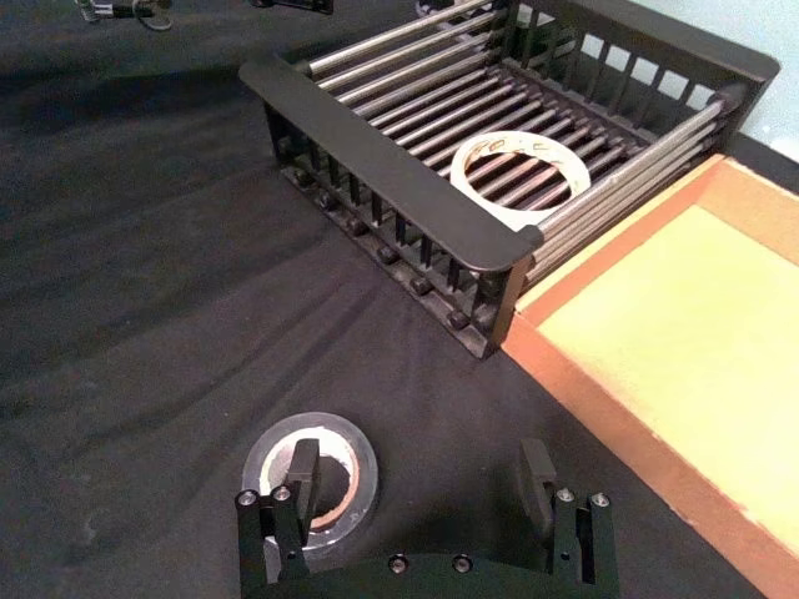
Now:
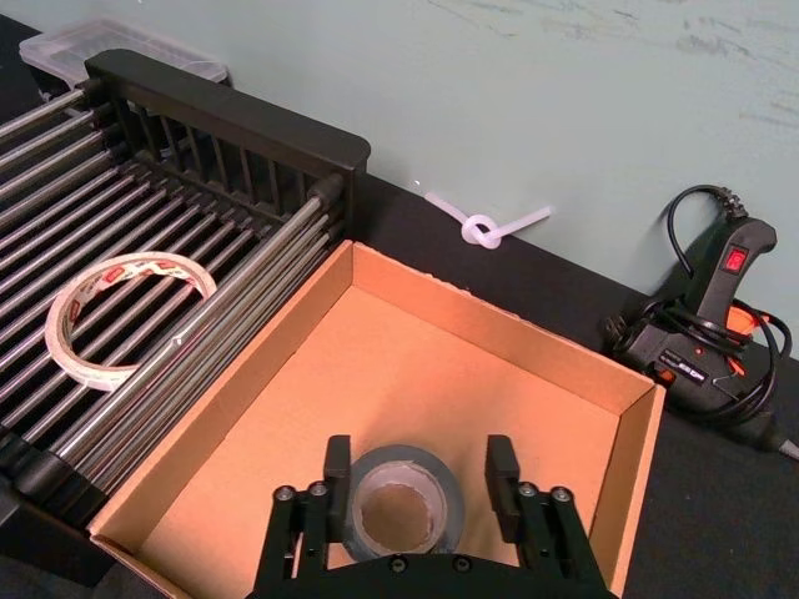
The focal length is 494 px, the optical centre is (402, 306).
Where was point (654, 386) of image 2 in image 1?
out of view
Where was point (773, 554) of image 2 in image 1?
out of view
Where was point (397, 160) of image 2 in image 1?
hidden
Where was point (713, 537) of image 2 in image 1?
out of view
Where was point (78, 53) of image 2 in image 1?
out of view
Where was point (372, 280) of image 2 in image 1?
[725, 200]
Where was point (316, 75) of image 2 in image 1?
[696, 7]
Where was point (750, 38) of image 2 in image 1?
out of view
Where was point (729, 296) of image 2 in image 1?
out of view
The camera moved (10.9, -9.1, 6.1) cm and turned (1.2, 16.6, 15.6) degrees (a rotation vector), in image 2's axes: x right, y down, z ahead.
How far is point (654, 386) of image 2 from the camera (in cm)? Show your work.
Same point in image 1: out of view, so can't triangulate
Depth by eye ≈ 26.0 cm
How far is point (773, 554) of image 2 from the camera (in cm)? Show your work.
Same point in image 1: out of view, so can't triangulate
Depth by eye ≈ 24.7 cm
